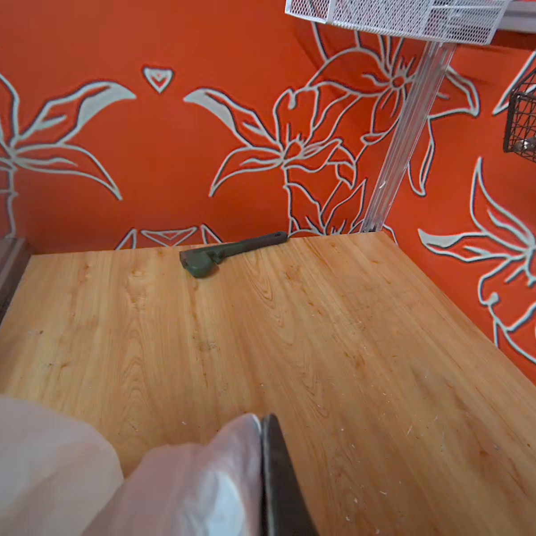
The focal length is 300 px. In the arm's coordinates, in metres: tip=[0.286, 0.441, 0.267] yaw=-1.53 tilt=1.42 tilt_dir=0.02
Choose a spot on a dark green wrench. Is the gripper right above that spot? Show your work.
Dark green wrench: pixel (200, 259)
Going straight down, the gripper lands: below the picture
Gap right in the picture ≈ -0.078 m
Gap up in the picture ≈ 0.384 m
Picture right, in the arm's axes = (cos(yaw), sin(yaw)) = (cos(-1.53), sin(-1.53)) = (0.041, -0.999)
Picture up, in the arm's axes = (-sin(yaw), cos(yaw)) = (0.999, 0.041)
Move = gap right × picture right + gap up × picture up = -0.078 × (0.041, -0.999) + 0.384 × (0.999, 0.041) = (0.380, 0.094) m
Target = tip + move = (0.286, 0.441) + (0.380, 0.094) = (0.666, 0.535) m
Distance to move = √(0.380² + 0.094²) = 0.391 m
Lined up (within 0.02 m)? 0.391 ≥ 0.02, so no
